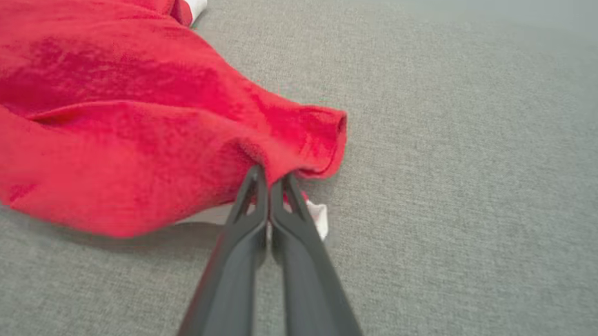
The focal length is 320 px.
| depth difference (pixel (575, 120) farther than the garment located at (102, 110)) | 10.4 centimetres. |
| straight-line distance the garment located at (102, 110) to pixel (530, 39) | 40.1 centimetres. |
| measured depth of pixel (568, 44) | 35.0 centimetres. |
| lens-to-pixel (442, 165) distance | 19.8 centimetres. |
